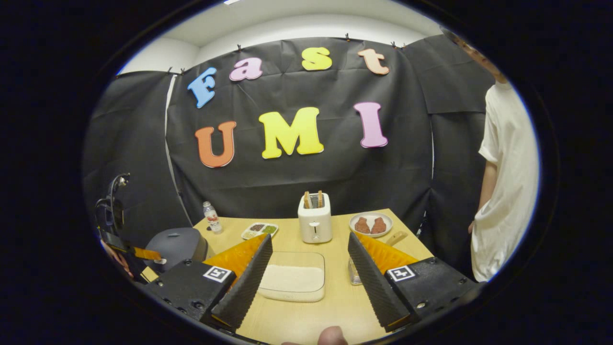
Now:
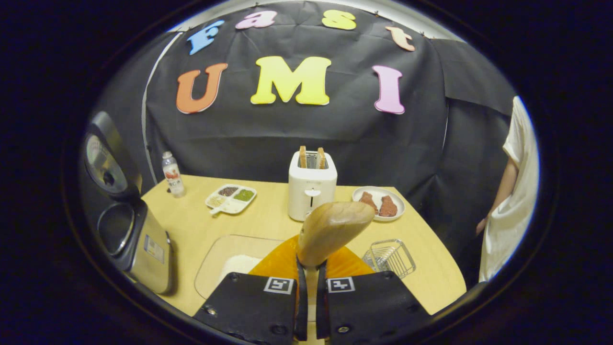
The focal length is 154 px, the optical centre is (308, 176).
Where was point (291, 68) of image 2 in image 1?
[288, 122]
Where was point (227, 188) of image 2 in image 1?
[256, 225]
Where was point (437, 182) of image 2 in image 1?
[434, 194]
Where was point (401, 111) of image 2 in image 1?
[385, 143]
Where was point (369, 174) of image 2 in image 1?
[368, 200]
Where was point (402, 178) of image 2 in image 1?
[399, 198]
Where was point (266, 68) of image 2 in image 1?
[268, 125]
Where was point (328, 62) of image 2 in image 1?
[317, 111]
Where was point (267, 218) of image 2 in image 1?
[288, 244]
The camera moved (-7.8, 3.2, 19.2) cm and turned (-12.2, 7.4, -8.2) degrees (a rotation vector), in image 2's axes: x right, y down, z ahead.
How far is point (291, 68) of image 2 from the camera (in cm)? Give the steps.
Same point in image 1: (288, 122)
Lens distortion: too large to triangulate
Depth ≈ 52.8 cm
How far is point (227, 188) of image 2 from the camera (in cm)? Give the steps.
Same point in image 1: (256, 225)
Lens distortion: too large to triangulate
Depth ≈ 53.4 cm
